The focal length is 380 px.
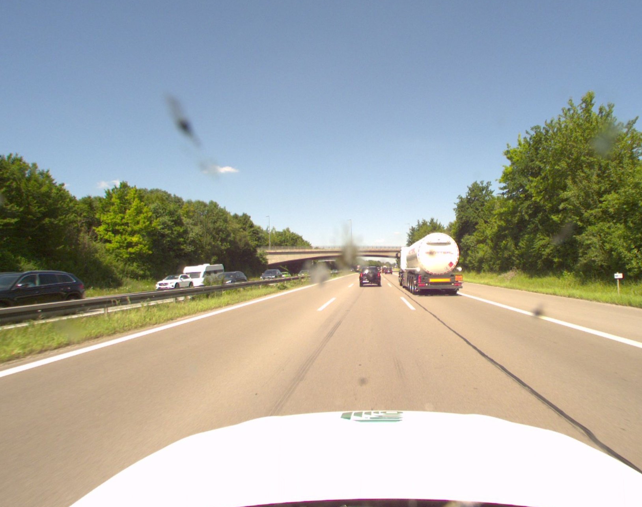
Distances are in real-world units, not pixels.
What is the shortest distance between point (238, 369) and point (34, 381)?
2721 millimetres

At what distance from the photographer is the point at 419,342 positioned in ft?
24.9

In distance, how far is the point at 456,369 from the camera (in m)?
5.42

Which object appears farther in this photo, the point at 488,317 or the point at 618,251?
the point at 618,251

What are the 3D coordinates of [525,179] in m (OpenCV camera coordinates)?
(18.43, -6.60, 32.56)

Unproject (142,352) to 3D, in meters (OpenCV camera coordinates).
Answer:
(-3.29, 1.84, 7.59)

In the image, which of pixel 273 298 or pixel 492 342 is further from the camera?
pixel 273 298

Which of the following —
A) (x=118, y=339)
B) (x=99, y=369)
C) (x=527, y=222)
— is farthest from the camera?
(x=527, y=222)

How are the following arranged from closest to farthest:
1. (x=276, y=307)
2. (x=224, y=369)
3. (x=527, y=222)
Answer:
(x=224, y=369) < (x=276, y=307) < (x=527, y=222)

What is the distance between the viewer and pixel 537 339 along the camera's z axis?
7.30 meters

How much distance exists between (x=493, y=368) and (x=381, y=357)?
1.80 metres

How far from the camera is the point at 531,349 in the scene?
642 cm

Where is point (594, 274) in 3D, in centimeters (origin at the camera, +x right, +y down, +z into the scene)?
(1741, 131, 2230)

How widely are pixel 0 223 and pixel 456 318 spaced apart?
39091mm

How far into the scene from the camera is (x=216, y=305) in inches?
638

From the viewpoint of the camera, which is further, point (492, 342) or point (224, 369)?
point (492, 342)

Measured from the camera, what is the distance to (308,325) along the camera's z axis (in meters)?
10.3

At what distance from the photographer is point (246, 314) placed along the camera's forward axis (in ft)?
43.8

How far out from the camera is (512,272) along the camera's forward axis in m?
35.0

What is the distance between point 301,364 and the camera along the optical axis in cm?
606

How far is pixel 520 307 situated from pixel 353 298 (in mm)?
8075

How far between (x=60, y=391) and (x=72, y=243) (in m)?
45.6

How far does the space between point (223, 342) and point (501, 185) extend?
36696 mm
